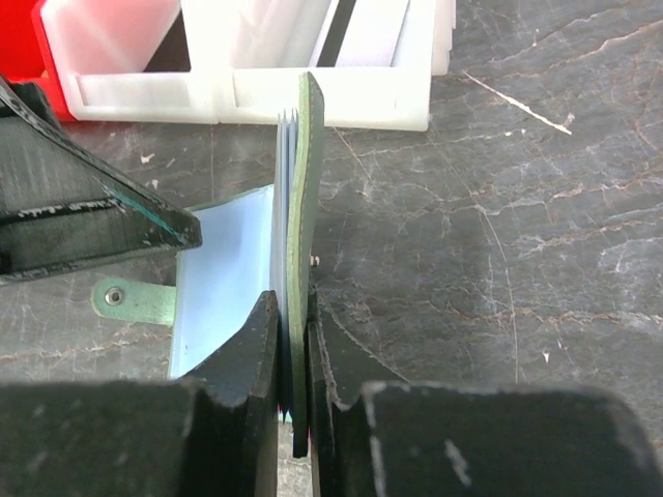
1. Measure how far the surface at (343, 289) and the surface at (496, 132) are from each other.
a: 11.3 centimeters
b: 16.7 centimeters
a
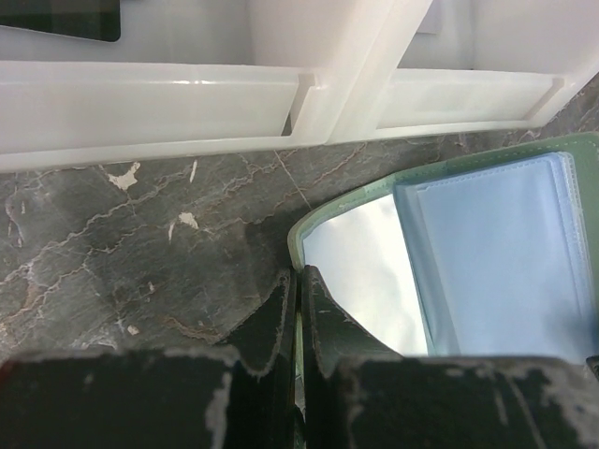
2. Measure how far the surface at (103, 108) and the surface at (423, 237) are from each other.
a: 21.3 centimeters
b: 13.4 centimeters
b
